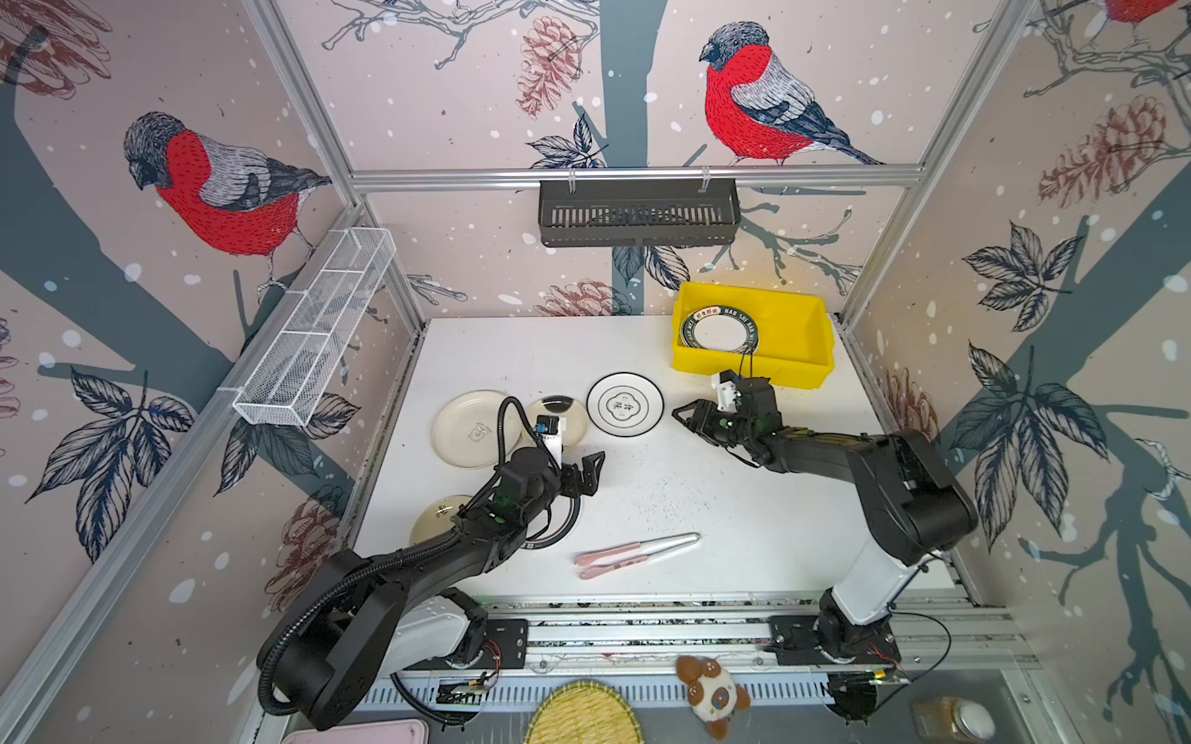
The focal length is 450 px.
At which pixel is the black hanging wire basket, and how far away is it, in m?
(634, 217), 1.085 m
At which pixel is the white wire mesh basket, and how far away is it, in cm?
(358, 255), 94.7 cm
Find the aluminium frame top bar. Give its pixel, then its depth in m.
(873, 177), 0.965 m
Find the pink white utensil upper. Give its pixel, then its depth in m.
(582, 557), 0.819 m
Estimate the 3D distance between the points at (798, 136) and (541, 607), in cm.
104.6
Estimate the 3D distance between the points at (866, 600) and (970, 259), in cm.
64.9
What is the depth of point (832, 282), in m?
1.212
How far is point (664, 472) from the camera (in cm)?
95.5
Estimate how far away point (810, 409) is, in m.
1.073
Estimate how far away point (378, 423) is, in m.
1.098
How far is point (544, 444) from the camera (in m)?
0.744
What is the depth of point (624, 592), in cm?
80.6
